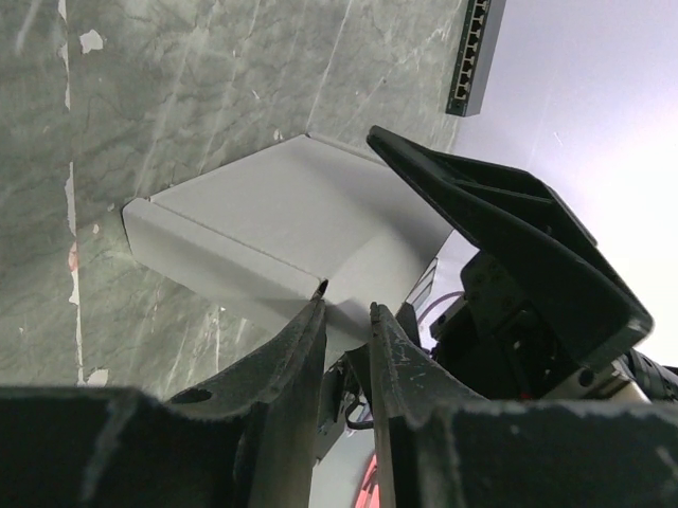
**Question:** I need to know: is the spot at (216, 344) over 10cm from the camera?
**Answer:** yes

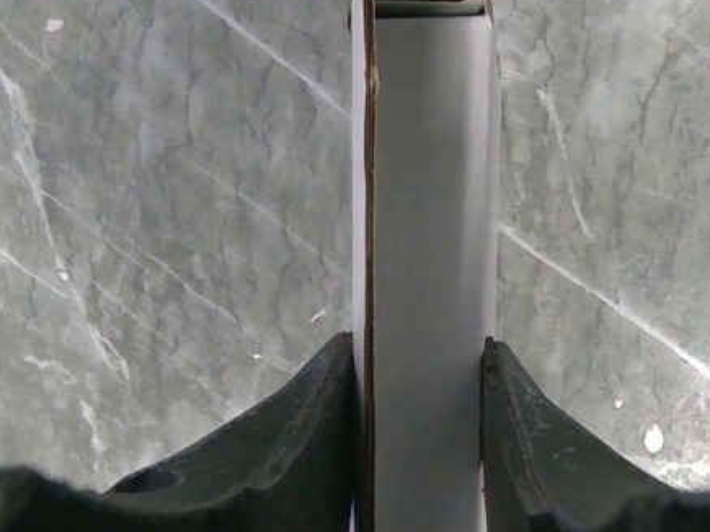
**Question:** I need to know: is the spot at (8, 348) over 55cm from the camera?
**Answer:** no

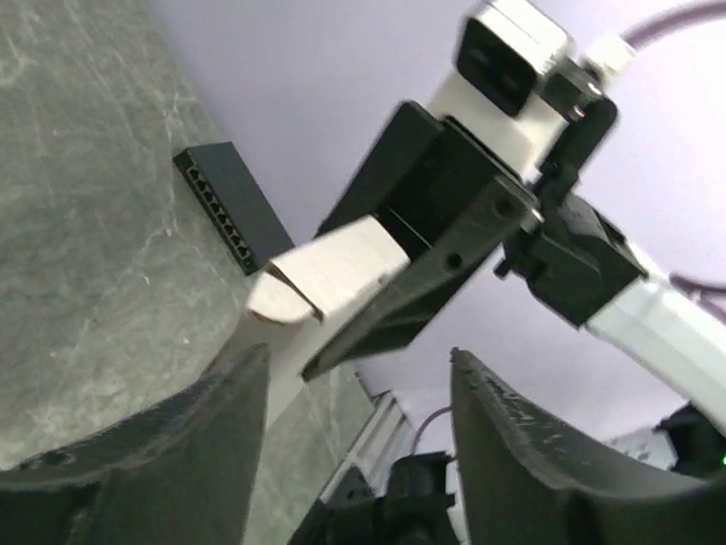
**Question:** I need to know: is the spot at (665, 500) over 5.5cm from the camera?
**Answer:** no

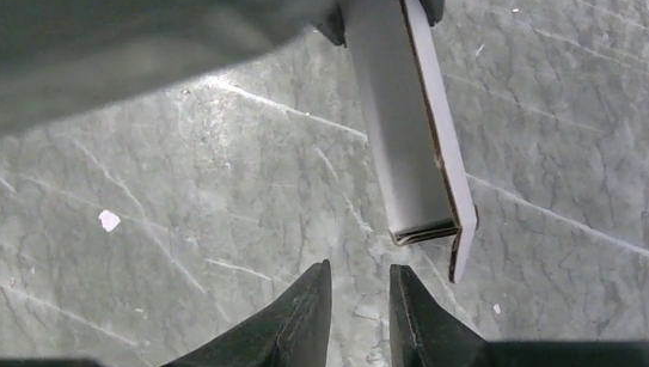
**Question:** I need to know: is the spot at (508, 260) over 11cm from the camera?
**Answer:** yes

